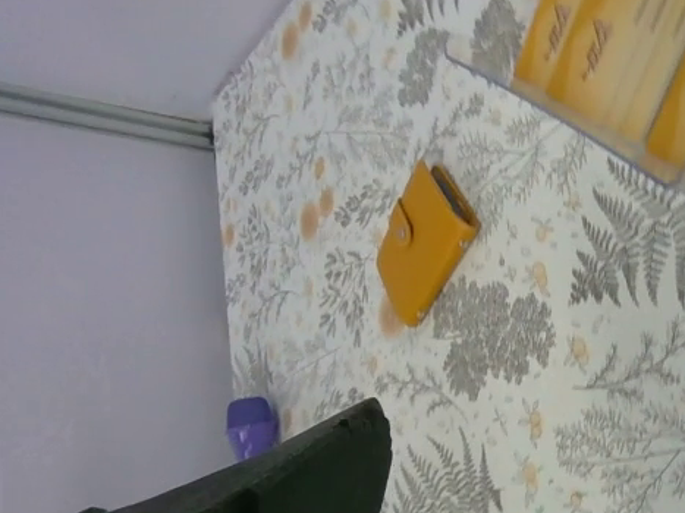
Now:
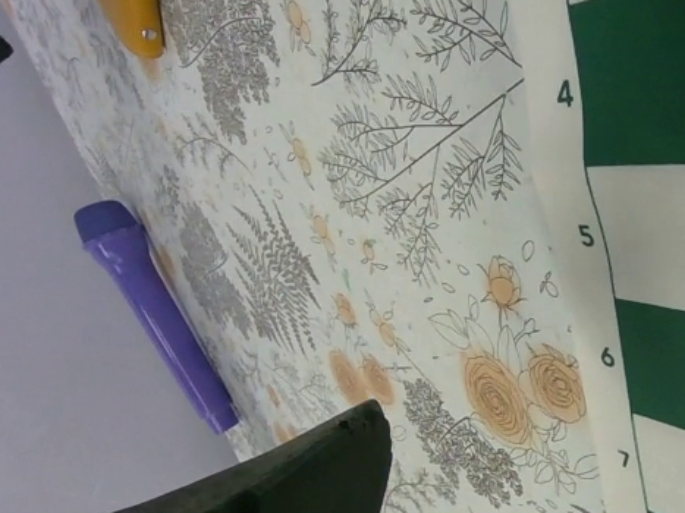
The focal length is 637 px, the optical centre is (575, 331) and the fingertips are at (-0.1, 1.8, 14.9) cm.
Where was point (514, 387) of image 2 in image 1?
out of view
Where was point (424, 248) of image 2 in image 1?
[637, 509]
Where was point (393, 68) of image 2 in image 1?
[657, 400]
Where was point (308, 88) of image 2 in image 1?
[568, 388]
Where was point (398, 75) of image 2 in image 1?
[659, 405]
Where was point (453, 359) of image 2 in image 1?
out of view
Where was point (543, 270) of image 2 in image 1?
out of view
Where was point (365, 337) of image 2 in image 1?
out of view
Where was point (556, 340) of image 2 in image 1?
out of view
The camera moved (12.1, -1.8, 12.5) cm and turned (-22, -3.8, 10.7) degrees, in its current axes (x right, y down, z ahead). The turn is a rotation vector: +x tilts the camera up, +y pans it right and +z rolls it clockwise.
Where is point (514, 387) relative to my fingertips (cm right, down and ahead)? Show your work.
Match in image 1: out of view, so can't triangulate
Depth by eye ≈ 23.4 cm
Right of the camera = (x − centre x) × depth ÷ focal length = (514 − 575) × 23.4 ÷ 637 = -2.2 cm
Down from the camera = (y − centre y) × depth ÷ focal length = (387 − 331) × 23.4 ÷ 637 = 2.1 cm
From the fingertips = (right, down, depth) − fingertips = (-2.2, 2.1, 23.4) − (-0.1, 1.8, 14.9) = (-2.1, 0.3, 8.5) cm
Between the fingers? no
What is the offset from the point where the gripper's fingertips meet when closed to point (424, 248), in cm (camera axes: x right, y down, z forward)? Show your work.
Match in image 1: (637, 509)
Lens distortion: small
Without the rotation = (637, 509) rotated by (22, 3.8, -10.7) degrees = (687, 243)
Parallax in x = 687 − 424 = 263 px
Pixels from centre = 687 − 575 = 112 px
Depth = (focal length × move right − pixels from centre × move ahead) ÷ parallax = (637 × 12.1 − 112 × 12.5) ÷ 263 = (7707.7 − 1400) ÷ 263 = 6307.7 ÷ 263 = 24.0 cm
Right of the camera = (x − centre x) × depth ÷ focal length = (424 − 575) × 24.0 ÷ 637 = -5.7 cm
Down from the camera = (y − centre y) × depth ÷ focal length = (248 − 331) × 24.0 ÷ 637 = -3.1 cm
From the fingertips = (right, down, depth) − fingertips = (-5.7, -3.1, 24.0) − (-0.1, 1.8, 14.9) = (-5.6, -4.9, 9.1) cm
Between the fingers? no
